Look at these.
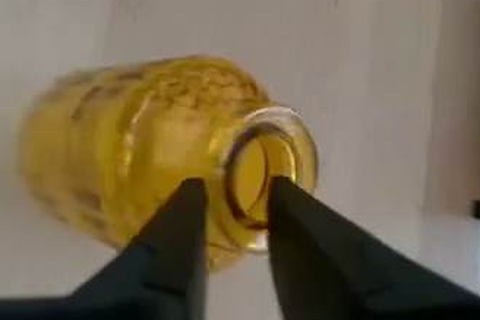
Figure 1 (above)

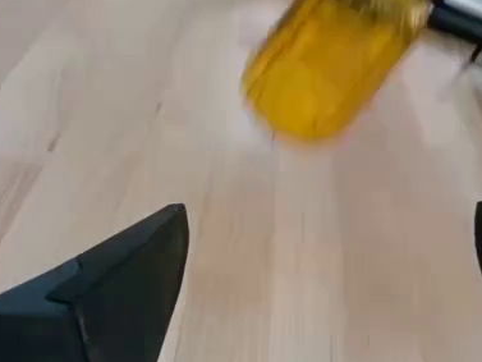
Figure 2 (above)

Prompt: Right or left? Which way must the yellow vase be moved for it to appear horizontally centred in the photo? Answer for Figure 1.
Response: right

